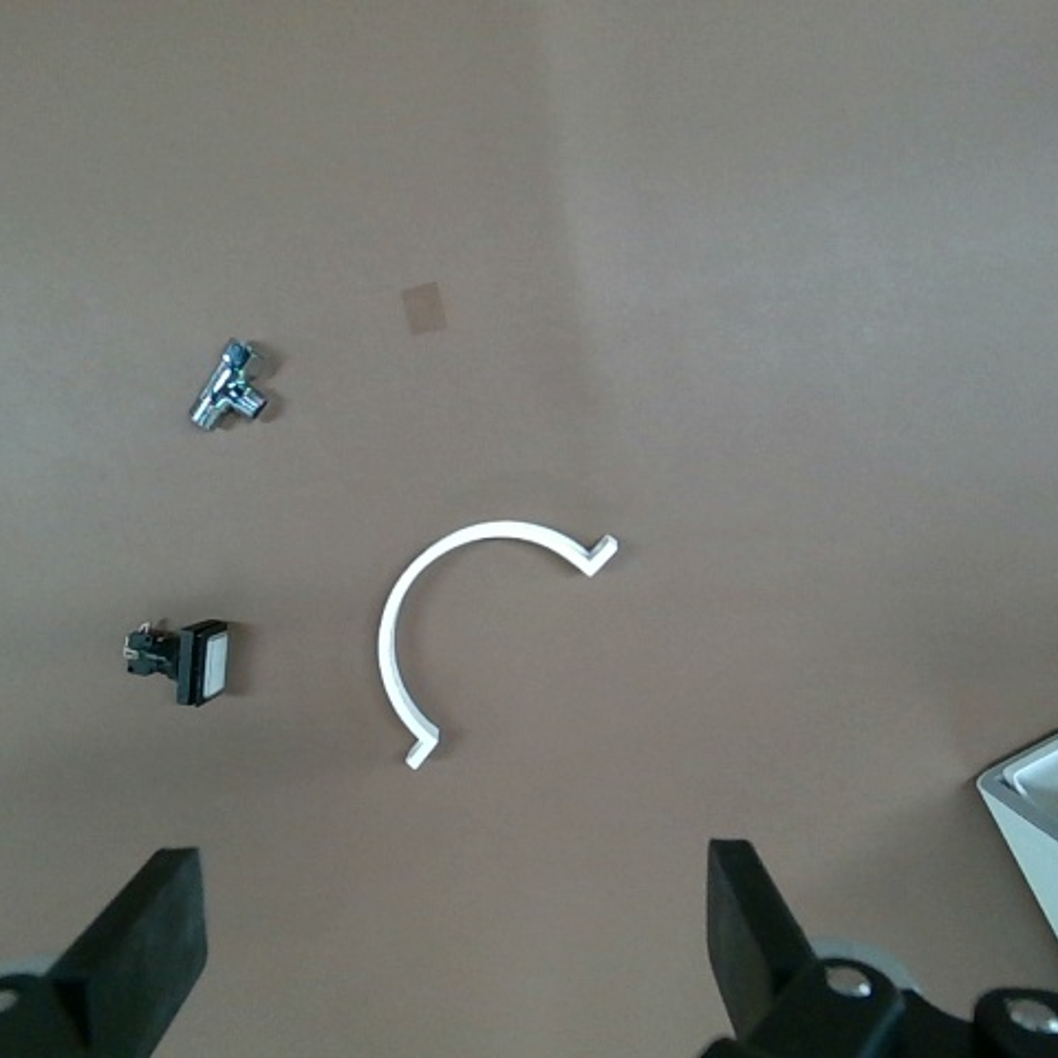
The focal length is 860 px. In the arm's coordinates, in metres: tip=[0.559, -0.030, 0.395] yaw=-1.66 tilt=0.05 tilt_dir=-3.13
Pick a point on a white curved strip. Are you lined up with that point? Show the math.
White curved strip: pixel (490, 530)
Going straight down, the gripper lands at: (495, 551)
Error right in the picture ≈ -0.002 m
Error up in the picture ≈ 0.015 m
Picture right, in the arm's axes = (cos(yaw), sin(yaw)) = (cos(-1.66), sin(-1.66)) = (-0.089, -0.996)
Picture up, in the arm's axes = (-sin(yaw), cos(yaw)) = (0.996, -0.089)
Move = error right * picture right + error up * picture up = -0.002 * (-0.089, -0.996) + 0.015 * (0.996, -0.089) = (0.015, 0.001) m
Target = tip + move = (0.559, -0.030) + (0.015, 0.001) = (0.574, -0.029) m
Length of the move = sqrt(0.015^2 + 0.001^2) = 0.015 m
Lined up (within 0.02 m)? 0.015 < 0.02, so yes
